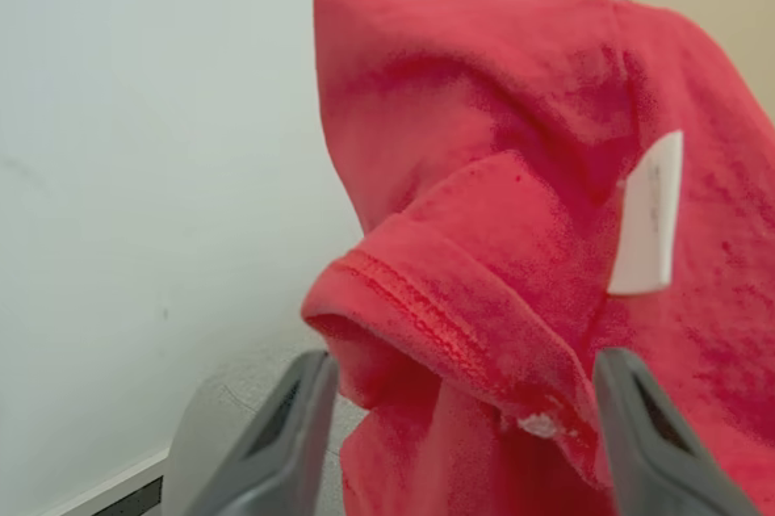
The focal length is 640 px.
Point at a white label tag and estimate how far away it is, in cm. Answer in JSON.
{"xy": [642, 261], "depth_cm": 13.6}
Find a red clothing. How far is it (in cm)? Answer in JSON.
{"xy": [503, 95], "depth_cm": 14.6}
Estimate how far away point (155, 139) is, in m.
0.638
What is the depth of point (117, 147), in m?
0.604
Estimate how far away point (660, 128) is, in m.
0.138
